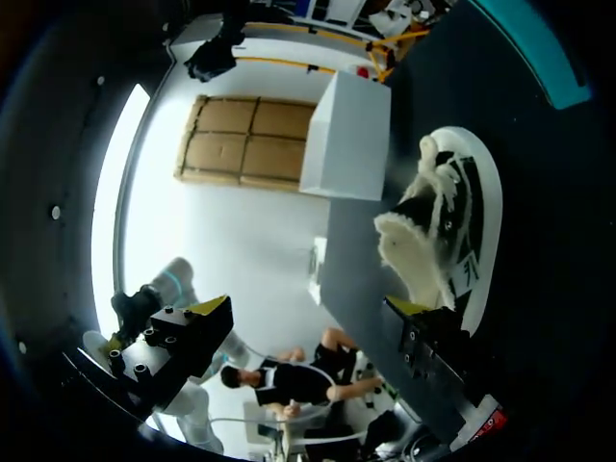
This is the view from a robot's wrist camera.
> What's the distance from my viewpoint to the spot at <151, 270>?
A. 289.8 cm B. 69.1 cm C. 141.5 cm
C
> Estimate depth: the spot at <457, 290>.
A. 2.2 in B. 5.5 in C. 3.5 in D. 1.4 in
B
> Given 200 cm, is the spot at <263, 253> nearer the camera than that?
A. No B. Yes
B
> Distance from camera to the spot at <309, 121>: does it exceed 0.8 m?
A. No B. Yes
B
